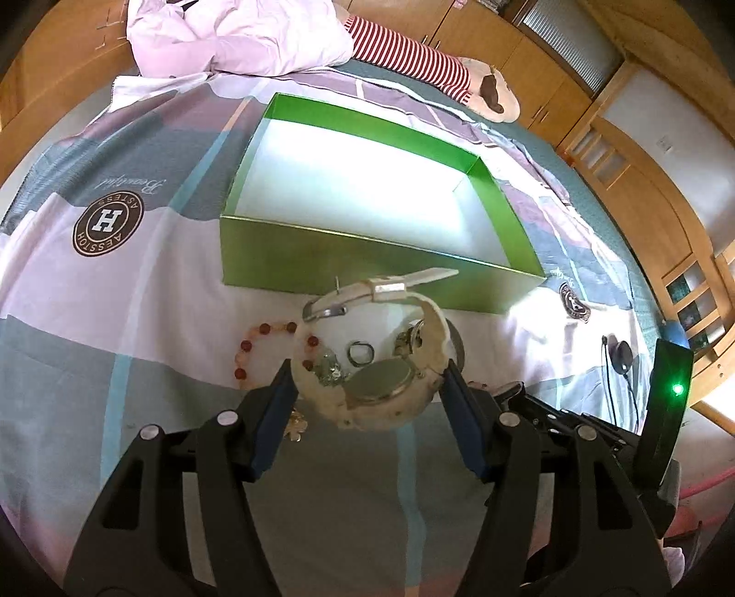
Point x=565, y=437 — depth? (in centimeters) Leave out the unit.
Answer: 6.4
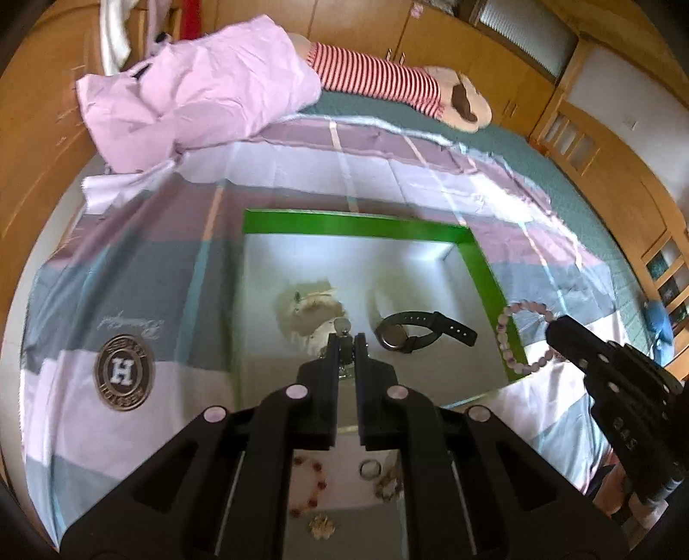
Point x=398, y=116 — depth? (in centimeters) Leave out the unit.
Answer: 71.9
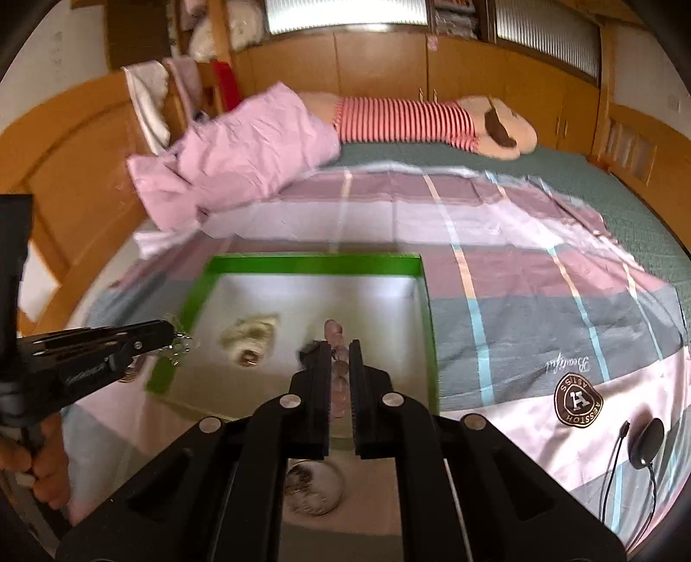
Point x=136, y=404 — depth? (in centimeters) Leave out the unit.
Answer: 25.0
